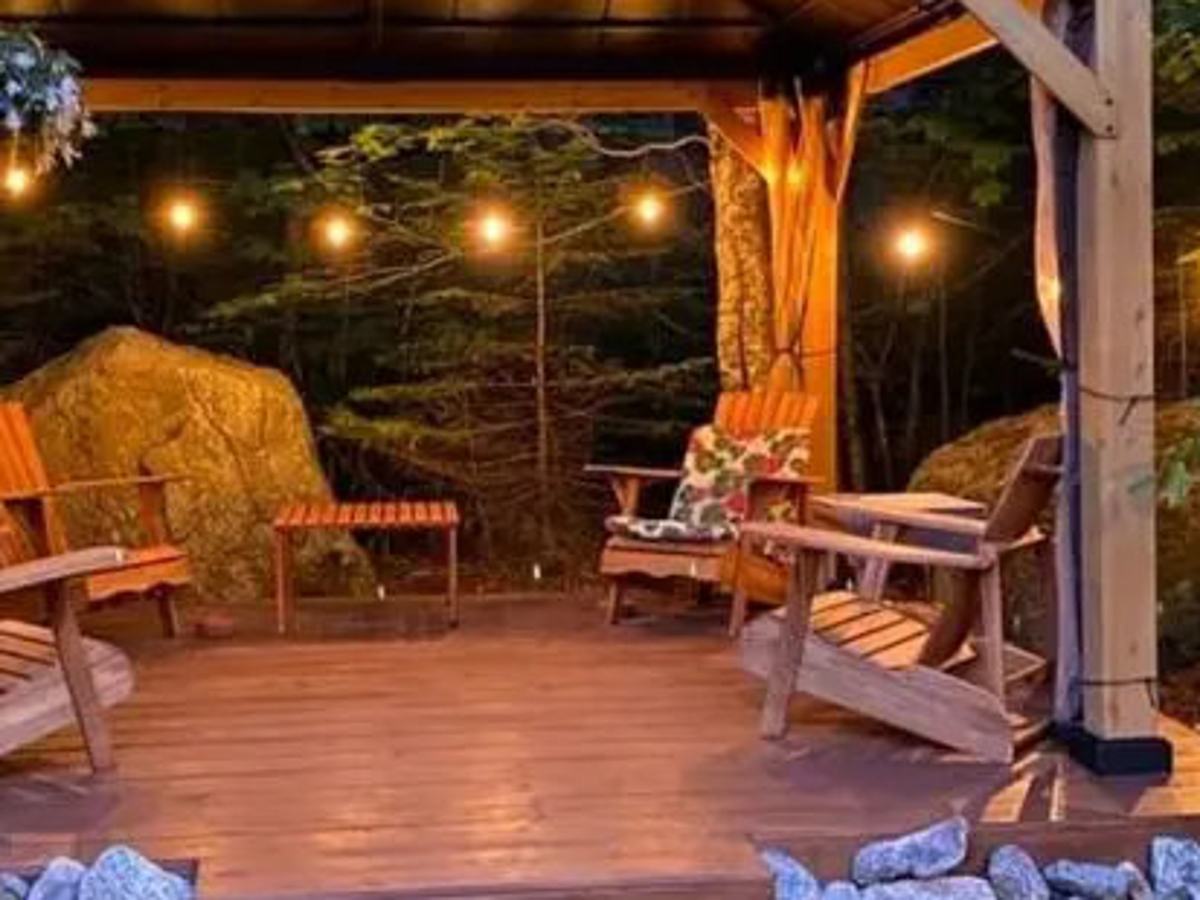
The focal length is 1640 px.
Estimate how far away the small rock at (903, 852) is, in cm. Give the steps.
Endpoints: (851, 877), (968, 840)
Real size ~ 26.1 cm
Size in pixels = sqrt((968 - 851)**2 + (877 - 840)**2) = 123 px
Depth = focal length * real size / size in pixels = 1640 * 26.1 / 123 = 348.0 cm
